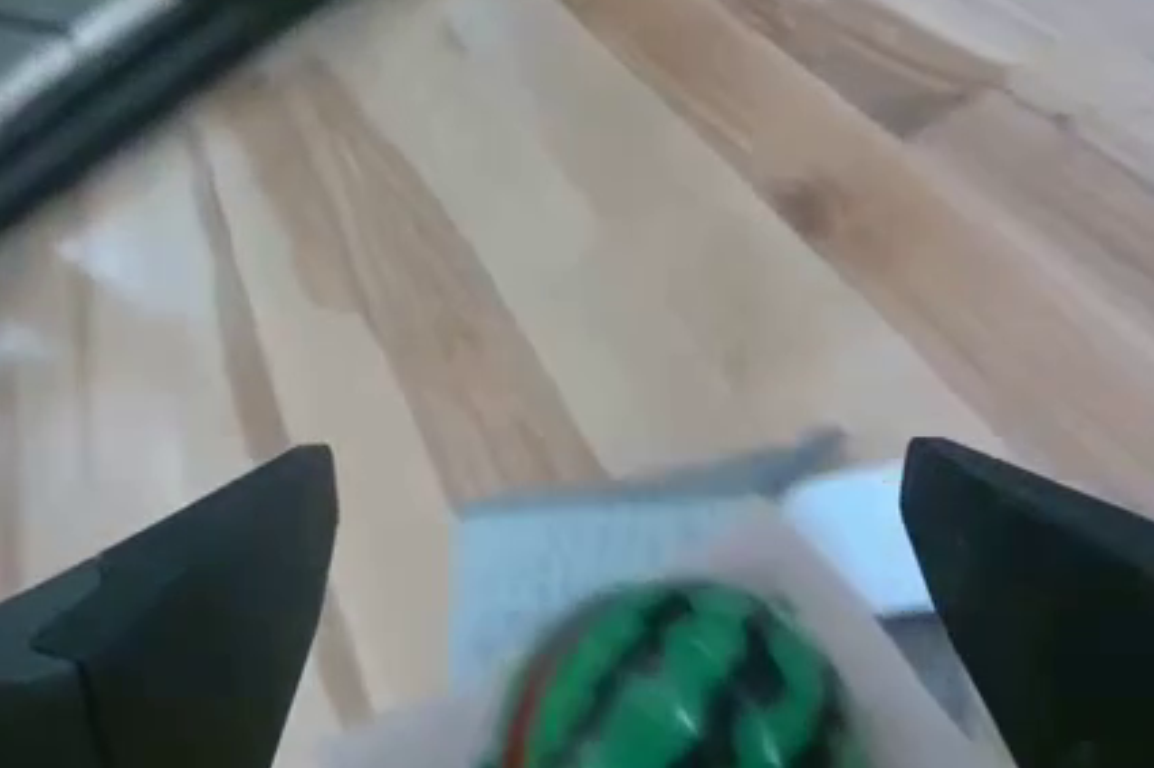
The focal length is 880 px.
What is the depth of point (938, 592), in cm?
9.8
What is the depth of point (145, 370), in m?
0.362
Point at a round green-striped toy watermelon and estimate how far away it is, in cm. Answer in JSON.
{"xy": [677, 696], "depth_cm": 13.6}
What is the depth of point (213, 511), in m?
0.084
